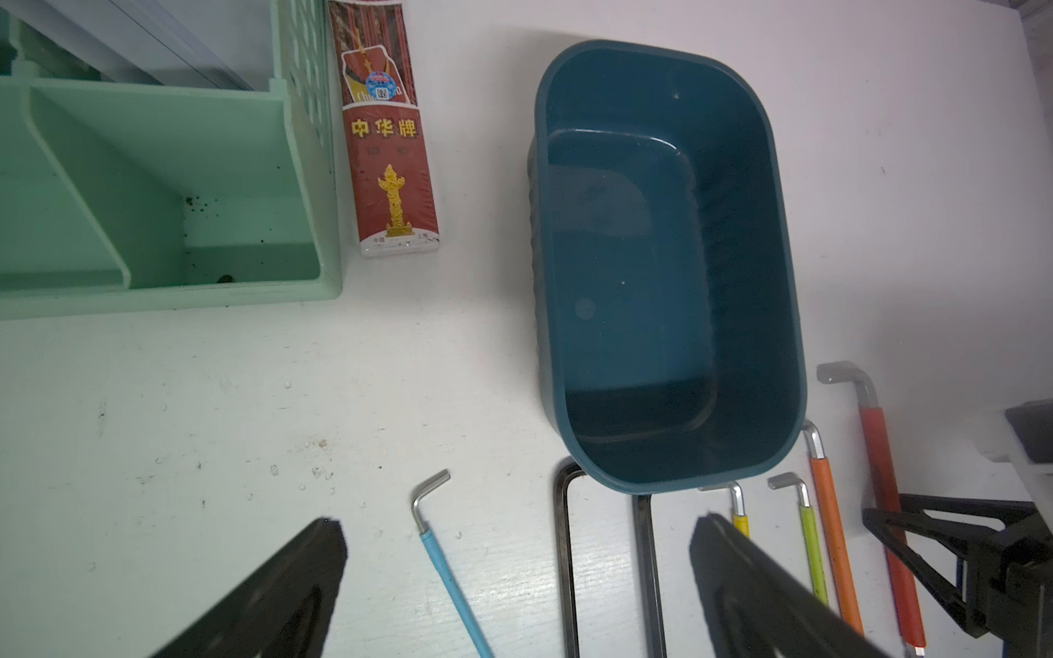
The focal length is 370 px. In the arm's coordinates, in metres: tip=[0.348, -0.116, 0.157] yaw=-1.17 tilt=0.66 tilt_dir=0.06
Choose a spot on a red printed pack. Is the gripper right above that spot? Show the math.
Red printed pack: pixel (381, 115)
Where the gripper would land: (461, 443)
Error right in the picture: about -0.055 m
Error up in the picture: about 0.194 m
Picture right, in the arm's axes = (cos(yaw), sin(yaw)) = (cos(-1.17), sin(-1.17)) = (0.390, -0.921)
Picture up, in the arm's axes = (-sin(yaw), cos(yaw)) = (0.921, 0.390)
Move = error right * picture right + error up * picture up = -0.055 * (0.390, -0.921) + 0.194 * (0.921, 0.390) = (0.157, 0.126) m
Target = tip + move = (0.348, -0.116) + (0.157, 0.126) = (0.505, 0.010) m
Distance to move = sqrt(0.157^2 + 0.126^2) = 0.201 m
Lined up (within 0.02 m)? 0.201 >= 0.02, so no
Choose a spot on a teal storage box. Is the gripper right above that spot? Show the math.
Teal storage box: pixel (674, 389)
Where the gripper would land: (461, 443)
Error right in the picture: about 0.156 m
Error up in the picture: about 0.030 m
Picture right, in the arm's axes = (cos(yaw), sin(yaw)) = (cos(-1.17), sin(-1.17)) = (0.390, -0.921)
Picture up, in the arm's axes = (-sin(yaw), cos(yaw)) = (0.921, 0.390)
Move = error right * picture right + error up * picture up = 0.156 * (0.390, -0.921) + 0.030 * (0.921, 0.390) = (0.088, -0.132) m
Target = tip + move = (0.348, -0.116) + (0.088, -0.132) = (0.436, -0.248) m
Distance to move = sqrt(0.088^2 + (-0.132)^2) = 0.159 m
Lined up (within 0.02 m)? 0.159 >= 0.02, so no
